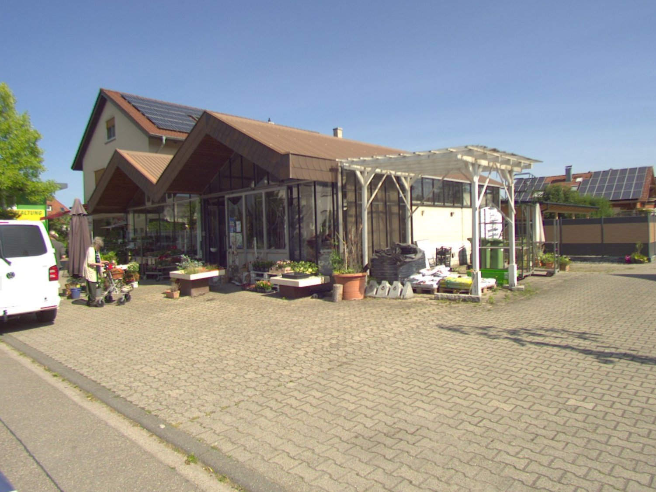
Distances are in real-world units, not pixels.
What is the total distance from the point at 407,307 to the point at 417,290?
1508mm

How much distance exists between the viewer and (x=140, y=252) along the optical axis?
54.8 ft

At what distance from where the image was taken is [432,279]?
9863 mm

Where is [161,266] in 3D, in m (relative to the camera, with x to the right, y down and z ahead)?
(-5.85, 0.70, 15.25)

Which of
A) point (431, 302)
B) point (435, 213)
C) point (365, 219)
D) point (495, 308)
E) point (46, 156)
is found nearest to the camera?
point (495, 308)

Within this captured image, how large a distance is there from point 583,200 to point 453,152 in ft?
133

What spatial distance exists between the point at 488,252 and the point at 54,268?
38.5 feet

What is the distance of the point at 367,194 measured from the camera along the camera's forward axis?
33.8ft

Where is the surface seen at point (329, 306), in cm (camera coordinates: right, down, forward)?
(3, 118, 890)

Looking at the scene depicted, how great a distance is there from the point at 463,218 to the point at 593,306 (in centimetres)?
710

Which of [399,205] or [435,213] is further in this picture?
[435,213]

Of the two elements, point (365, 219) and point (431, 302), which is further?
point (365, 219)

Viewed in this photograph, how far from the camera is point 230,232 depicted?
1324cm

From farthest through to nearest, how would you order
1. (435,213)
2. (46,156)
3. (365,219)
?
(46,156)
(435,213)
(365,219)

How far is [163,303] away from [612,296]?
9.61 meters

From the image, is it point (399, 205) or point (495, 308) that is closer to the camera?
point (495, 308)

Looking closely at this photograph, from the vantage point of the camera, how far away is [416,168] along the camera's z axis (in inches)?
397

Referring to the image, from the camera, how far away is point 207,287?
10808 mm

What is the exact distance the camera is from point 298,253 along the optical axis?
11.5 metres

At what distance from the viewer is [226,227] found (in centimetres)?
1537

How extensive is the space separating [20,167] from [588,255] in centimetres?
3262

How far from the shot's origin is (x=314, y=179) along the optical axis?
9470 millimetres

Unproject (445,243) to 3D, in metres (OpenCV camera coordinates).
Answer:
(3.67, -0.09, 13.73)
